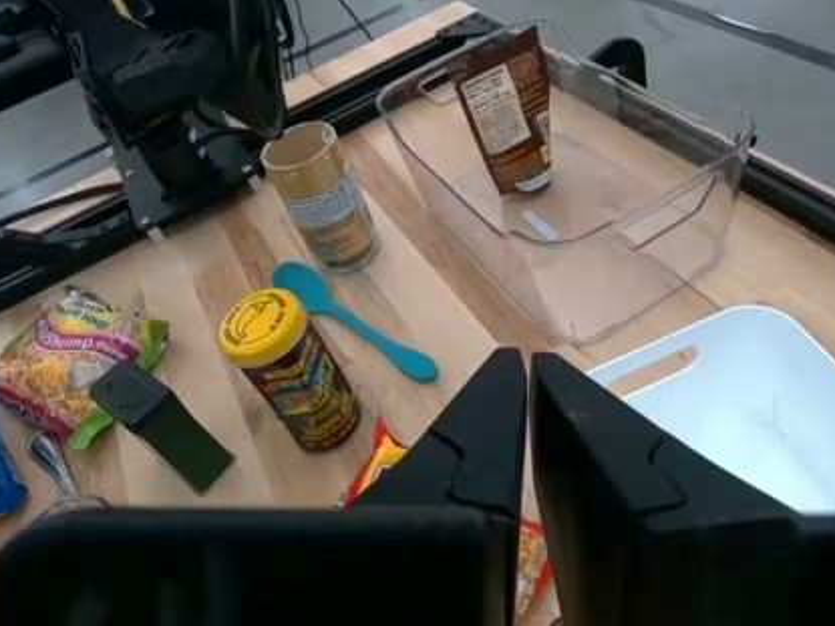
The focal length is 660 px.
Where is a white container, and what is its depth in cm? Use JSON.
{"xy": [763, 405], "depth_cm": 36.3}
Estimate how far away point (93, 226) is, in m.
0.66
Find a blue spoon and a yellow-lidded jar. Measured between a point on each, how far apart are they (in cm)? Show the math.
Blue spoon: pixel (298, 274), depth ≈ 54.8 cm
Yellow-lidded jar: pixel (272, 343), depth ≈ 35.3 cm
Gap in the image plane ≈ 5.0 cm
Depth gap = 54.8 - 35.3 = 19.5 cm
Straight-line distance = √(gap in the image plane² + depth gap²) = √(5.0² + 19.5²) = 20.1 cm
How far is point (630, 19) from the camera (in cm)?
272.8
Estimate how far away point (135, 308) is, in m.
0.57
